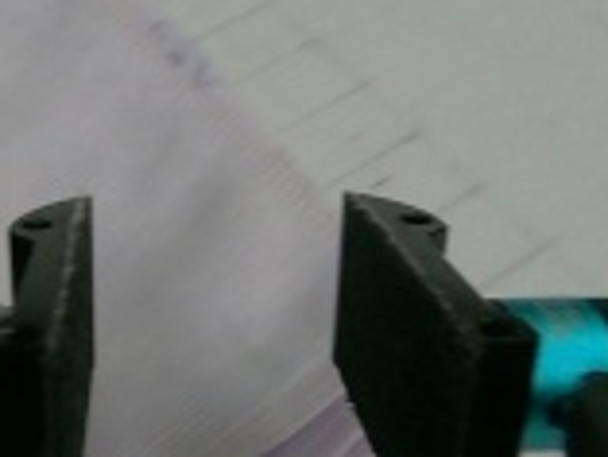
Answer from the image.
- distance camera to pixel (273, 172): 0.19 m.
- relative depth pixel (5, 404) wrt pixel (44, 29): -0.15 m.
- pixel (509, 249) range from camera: 0.19 m.
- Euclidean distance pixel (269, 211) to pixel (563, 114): 0.08 m.
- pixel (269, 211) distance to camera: 0.18 m.
